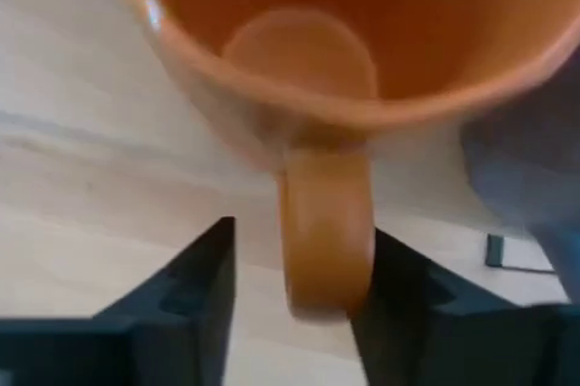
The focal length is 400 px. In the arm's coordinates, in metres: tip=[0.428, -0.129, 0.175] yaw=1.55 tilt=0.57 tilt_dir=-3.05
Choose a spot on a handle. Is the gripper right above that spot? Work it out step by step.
Handle: at (326, 207)
Going straight down, the gripper lands at: (285, 232)
Gap right in the picture ≈ 0.006 m
Gap up in the picture ≈ 0.002 m
Picture right, in the arm's axes = (cos(yaw), sin(yaw)) = (cos(1.55), sin(1.55)) = (0.021, 1.000)
Picture up, in the arm's axes = (-sin(yaw), cos(yaw)) = (-1.000, 0.021)
Move = gap right * picture right + gap up * picture up = 0.006 * (0.021, 1.000) + 0.002 * (-1.000, 0.021) = (-0.002, 0.006) m
New position = tip + move = (0.428, -0.129) + (-0.002, 0.006) = (0.426, -0.123) m
Length of the move = sqrt((-0.002)^2 + 0.006^2) = 0.006 m
Lined up (within 0.02 m)? 0.006 < 0.02, so yes
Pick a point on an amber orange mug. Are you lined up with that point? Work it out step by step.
Amber orange mug: at (329, 45)
Going straight down, the gripper lands at: (285, 232)
Gap right in the picture ≈ 0.016 m
Gap up in the picture ≈ 0.060 m
Picture right, in the arm's axes = (cos(yaw), sin(yaw)) = (cos(1.55), sin(1.55)) = (0.021, 1.000)
Picture up, in the arm's axes = (-sin(yaw), cos(yaw)) = (-1.000, 0.021)
Move = gap right * picture right + gap up * picture up = 0.016 * (0.021, 1.000) + 0.060 * (-1.000, 0.021) = (-0.060, 0.017) m
New position = tip + move = (0.428, -0.129) + (-0.060, 0.017) = (0.368, -0.112) m
Length of the move = sqrt((-0.060)^2 + 0.017^2) = 0.062 m
Lined up (within 0.02 m)? 0.062 >= 0.02, so no
